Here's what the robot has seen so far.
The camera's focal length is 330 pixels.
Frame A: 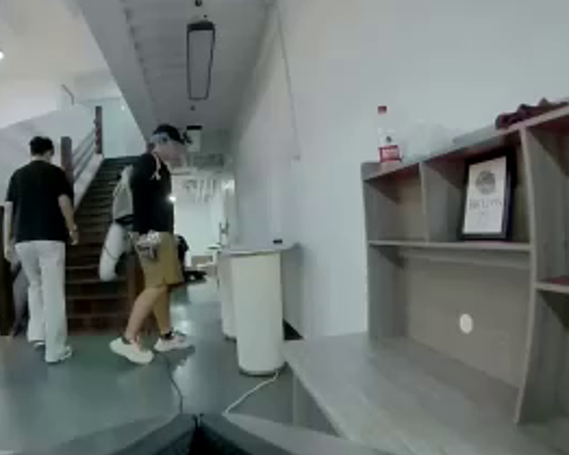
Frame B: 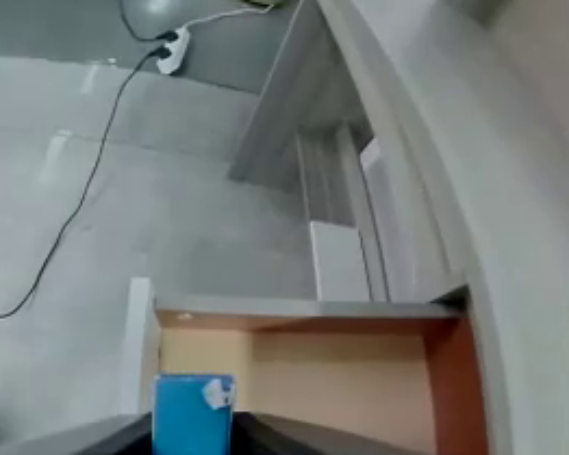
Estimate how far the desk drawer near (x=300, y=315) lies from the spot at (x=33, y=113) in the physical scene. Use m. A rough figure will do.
1.1

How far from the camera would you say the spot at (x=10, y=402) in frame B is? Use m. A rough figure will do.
0.5

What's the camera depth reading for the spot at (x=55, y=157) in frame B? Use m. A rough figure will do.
0.9

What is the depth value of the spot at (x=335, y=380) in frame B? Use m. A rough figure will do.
0.3

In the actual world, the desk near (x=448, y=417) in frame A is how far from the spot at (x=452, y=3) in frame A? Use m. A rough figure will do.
1.0

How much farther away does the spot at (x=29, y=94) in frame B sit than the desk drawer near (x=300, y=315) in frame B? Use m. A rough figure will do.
0.5

